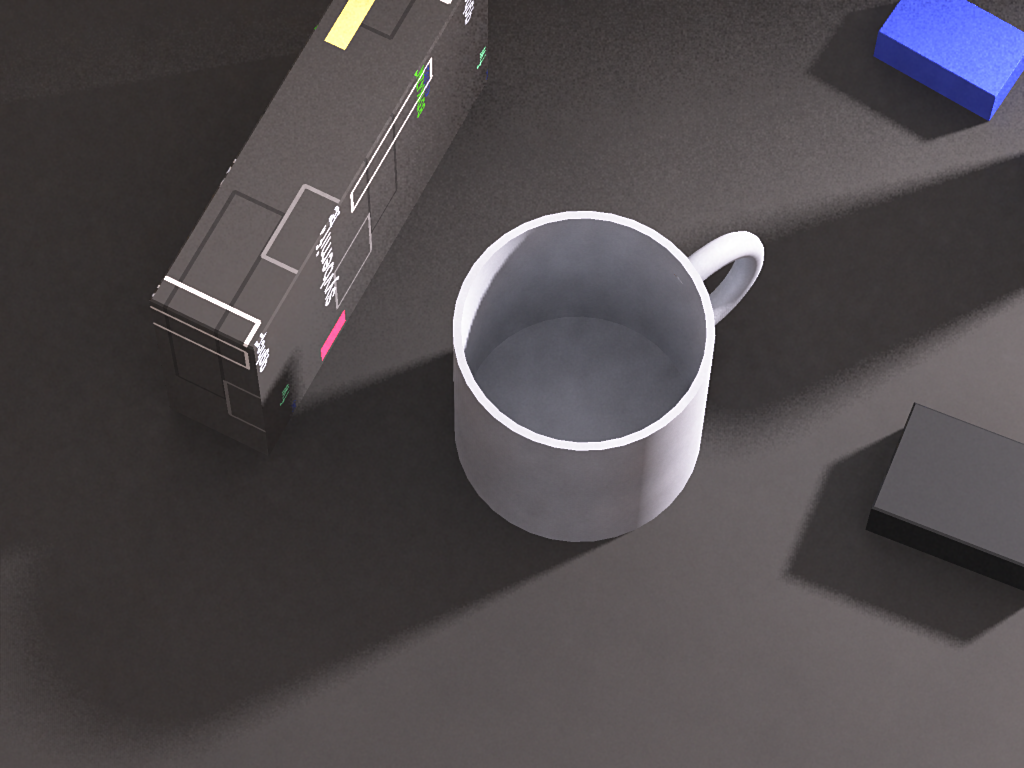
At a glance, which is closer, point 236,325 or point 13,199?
point 236,325

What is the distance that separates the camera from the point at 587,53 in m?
1.460

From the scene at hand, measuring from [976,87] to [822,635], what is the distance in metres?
0.224

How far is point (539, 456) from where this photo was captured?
131.1 centimetres

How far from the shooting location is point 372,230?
4.551 feet

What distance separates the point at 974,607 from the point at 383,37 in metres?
0.298

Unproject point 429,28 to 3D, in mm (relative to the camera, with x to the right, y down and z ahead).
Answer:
(-30, -128, 1353)

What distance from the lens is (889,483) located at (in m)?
1.365

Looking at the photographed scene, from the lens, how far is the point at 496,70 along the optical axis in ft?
4.780

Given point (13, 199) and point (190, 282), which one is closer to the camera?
point (190, 282)

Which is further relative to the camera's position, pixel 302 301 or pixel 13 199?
pixel 13 199

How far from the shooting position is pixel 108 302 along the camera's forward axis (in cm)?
141.7

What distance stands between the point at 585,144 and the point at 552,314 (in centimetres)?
7.7

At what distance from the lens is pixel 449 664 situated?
4.466ft

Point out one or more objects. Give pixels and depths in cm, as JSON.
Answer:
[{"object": "box", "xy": [313, 208], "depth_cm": 132.4}]

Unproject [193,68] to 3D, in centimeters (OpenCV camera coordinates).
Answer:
(-12.3, -12.2, 145.6)

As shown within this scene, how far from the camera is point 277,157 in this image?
1332 millimetres

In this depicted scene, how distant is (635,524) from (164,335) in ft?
0.614
